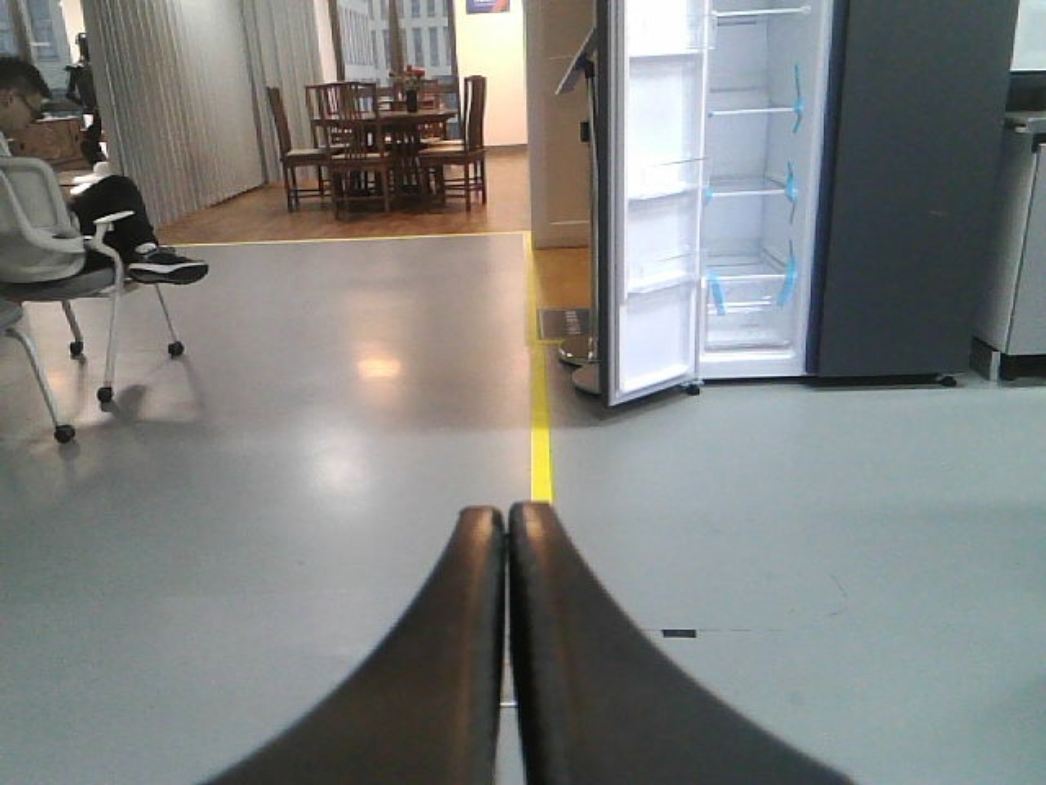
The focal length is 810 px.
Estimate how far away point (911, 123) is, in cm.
234.1
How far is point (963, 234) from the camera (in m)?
2.447
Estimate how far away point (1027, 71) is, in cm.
259.6
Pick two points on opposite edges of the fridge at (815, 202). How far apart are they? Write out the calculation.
True size ~ 118.1 cm
Edge pixels: (597, 202), (986, 202)
Size in pixels = 986 - 597 = 389 px
